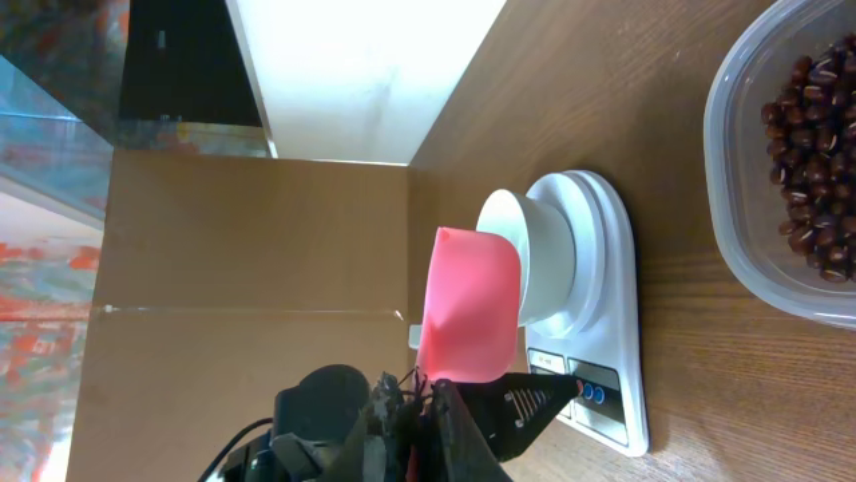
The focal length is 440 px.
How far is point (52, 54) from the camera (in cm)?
119.9
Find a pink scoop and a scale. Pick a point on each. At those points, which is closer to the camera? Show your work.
Pink scoop: pixel (468, 342), depth ≈ 10.4 cm
Scale: pixel (583, 340), depth ≈ 35.0 cm
Compare the depths: 10.4 < 35.0
Closer: pink scoop
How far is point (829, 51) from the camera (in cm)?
16.0
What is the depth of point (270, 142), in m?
1.076
